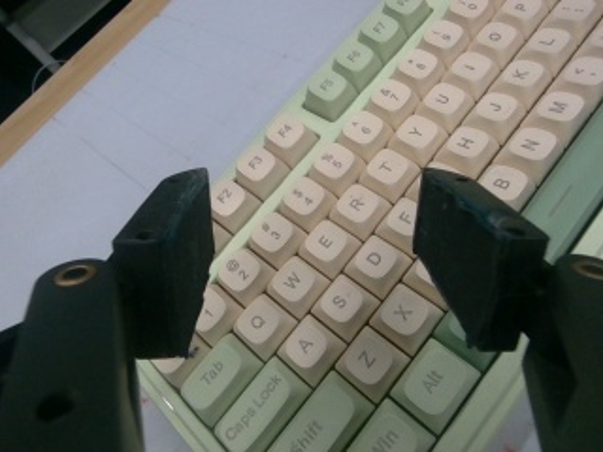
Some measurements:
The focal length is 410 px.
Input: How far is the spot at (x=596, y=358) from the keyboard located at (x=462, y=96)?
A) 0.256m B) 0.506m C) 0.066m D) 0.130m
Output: D
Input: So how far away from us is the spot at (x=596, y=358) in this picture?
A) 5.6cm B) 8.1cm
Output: A
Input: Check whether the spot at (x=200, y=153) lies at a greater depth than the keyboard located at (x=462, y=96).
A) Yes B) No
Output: A
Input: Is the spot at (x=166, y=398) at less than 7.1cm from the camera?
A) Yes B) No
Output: B
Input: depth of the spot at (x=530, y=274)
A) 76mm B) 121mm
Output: A
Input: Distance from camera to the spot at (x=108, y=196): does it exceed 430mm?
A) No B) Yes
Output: A
